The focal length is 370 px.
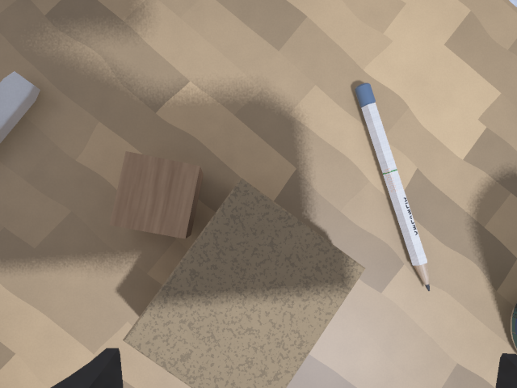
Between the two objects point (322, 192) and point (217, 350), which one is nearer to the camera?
point (217, 350)

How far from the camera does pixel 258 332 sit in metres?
0.16

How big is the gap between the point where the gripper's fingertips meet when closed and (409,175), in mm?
147

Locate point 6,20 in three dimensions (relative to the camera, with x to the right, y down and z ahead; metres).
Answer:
(-0.131, -0.090, 0.194)

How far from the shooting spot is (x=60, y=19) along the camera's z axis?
19.7 centimetres

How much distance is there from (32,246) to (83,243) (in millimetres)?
25

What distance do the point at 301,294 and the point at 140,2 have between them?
173 millimetres

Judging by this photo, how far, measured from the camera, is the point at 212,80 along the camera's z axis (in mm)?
204

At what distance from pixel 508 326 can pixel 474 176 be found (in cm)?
8.7

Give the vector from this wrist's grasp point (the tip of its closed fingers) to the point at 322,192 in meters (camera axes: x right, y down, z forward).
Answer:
(0.023, -0.049, 0.108)

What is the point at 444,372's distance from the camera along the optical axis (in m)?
0.21

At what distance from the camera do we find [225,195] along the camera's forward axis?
20.1 cm

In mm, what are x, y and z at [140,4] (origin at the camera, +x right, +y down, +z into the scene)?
(-64, -102, 202)

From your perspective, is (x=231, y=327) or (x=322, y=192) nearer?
(x=231, y=327)

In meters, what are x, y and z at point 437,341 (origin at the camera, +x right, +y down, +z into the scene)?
(0.099, 0.082, 0.208)

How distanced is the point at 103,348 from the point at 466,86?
0.808 feet

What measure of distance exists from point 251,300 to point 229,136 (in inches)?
3.47

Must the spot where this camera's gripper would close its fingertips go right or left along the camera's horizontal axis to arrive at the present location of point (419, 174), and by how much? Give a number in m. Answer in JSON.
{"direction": "right", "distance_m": 0.079}

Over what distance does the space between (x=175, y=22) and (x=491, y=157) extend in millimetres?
195

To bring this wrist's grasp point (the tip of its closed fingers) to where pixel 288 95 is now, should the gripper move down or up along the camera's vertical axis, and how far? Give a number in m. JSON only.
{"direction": "up", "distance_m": 0.103}

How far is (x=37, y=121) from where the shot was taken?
193 millimetres

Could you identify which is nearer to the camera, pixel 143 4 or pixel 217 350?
pixel 217 350

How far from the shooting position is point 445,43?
8.62 inches

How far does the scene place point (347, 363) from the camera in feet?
0.66

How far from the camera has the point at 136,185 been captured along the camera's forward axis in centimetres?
16.4
